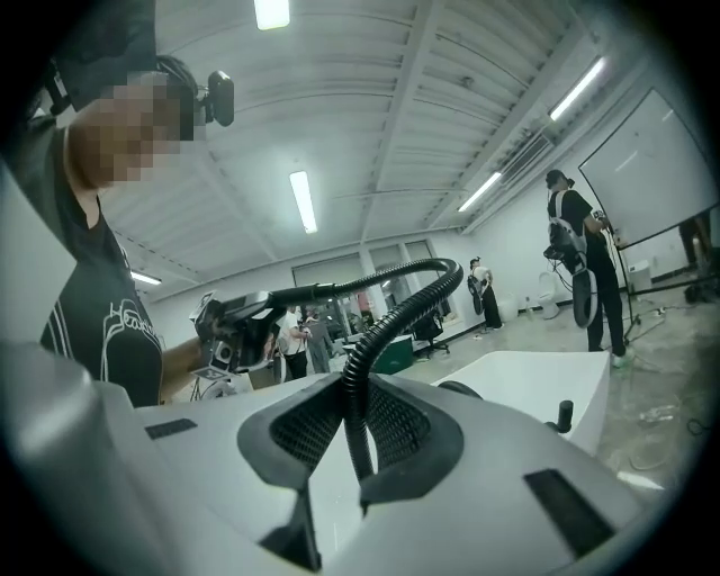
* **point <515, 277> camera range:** 2.9 meters
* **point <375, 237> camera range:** 3.5 meters
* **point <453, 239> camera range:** 3.8 meters
